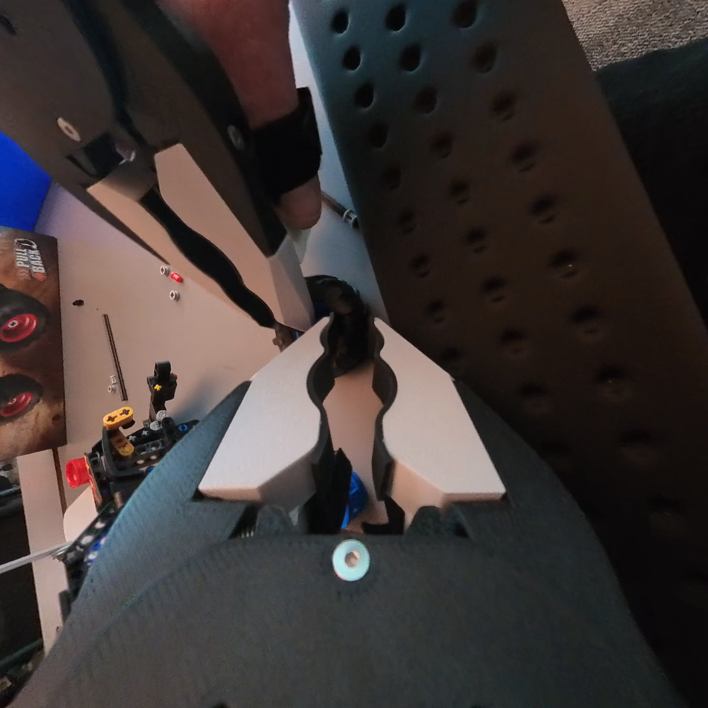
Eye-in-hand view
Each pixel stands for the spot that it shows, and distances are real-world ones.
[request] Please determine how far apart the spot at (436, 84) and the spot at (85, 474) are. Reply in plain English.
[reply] Close to 0.452 meters.
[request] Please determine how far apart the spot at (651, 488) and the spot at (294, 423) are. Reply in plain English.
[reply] Close to 0.116 meters.
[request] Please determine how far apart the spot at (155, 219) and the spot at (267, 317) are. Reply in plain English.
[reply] Close to 0.066 meters.
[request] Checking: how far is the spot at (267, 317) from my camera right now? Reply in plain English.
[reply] Approximately 0.166 meters.
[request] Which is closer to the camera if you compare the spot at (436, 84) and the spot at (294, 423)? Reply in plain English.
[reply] The spot at (294, 423) is closer.
